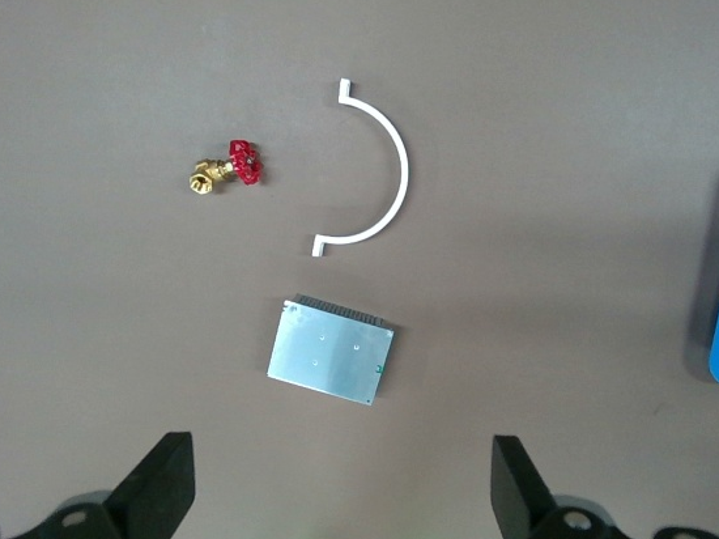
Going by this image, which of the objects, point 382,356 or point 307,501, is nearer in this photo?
point 382,356

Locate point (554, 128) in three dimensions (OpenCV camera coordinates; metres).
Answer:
(0.217, -0.156, 0.554)

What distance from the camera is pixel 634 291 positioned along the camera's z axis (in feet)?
1.916

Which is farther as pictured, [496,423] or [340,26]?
[496,423]

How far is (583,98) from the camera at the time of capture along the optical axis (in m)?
0.546

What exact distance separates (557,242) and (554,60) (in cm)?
20.0

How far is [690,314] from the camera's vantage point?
0.584 meters

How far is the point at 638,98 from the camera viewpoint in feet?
1.774

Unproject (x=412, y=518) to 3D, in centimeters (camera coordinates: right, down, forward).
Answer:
(7.0, 33.2, 66.9)

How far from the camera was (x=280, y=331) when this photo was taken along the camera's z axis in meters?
0.592

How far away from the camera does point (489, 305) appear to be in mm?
601

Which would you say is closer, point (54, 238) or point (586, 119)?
point (586, 119)

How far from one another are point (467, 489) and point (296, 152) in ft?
1.567

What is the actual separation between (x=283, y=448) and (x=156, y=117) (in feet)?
1.432

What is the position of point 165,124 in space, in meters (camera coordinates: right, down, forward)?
(-0.224, -0.167, 0.589)

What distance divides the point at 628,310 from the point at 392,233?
294 millimetres

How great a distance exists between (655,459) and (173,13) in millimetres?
785

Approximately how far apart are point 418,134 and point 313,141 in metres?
0.120

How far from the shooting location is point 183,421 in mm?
666

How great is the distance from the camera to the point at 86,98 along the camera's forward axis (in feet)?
1.936

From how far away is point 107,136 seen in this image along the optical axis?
59.7 centimetres
